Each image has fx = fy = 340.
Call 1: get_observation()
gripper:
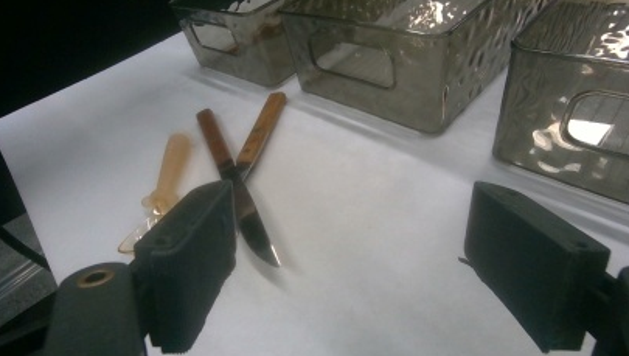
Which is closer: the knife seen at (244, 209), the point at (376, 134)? knife seen at (244, 209)
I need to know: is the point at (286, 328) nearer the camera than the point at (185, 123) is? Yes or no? Yes
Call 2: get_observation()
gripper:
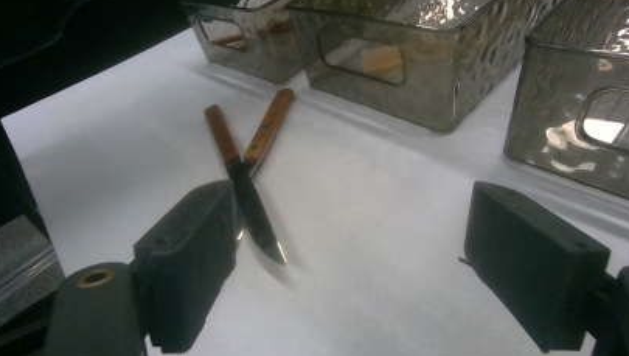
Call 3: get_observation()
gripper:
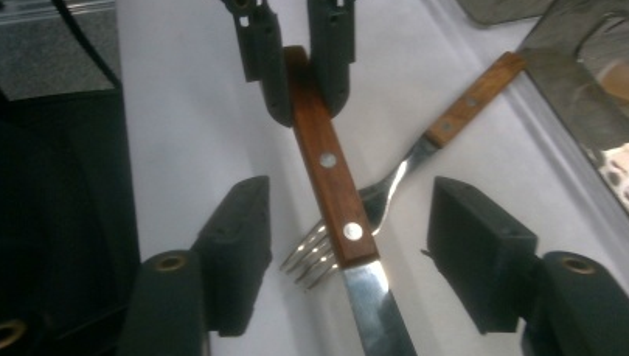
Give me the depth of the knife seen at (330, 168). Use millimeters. 117
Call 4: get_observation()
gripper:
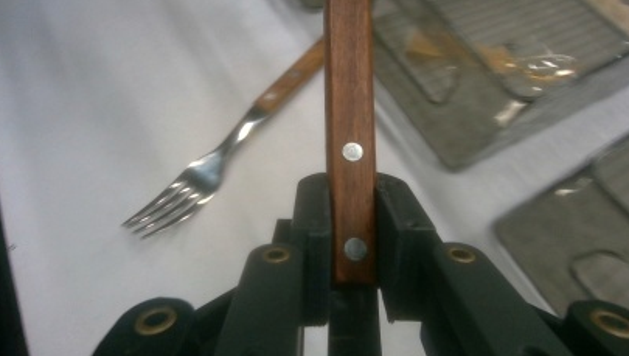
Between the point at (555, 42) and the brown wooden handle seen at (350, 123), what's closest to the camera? brown wooden handle seen at (350, 123)
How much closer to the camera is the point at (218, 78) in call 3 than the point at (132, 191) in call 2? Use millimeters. 76
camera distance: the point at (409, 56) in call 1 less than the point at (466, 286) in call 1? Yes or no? No
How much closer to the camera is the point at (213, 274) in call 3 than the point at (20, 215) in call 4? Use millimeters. 117
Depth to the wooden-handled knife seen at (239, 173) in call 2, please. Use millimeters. 244
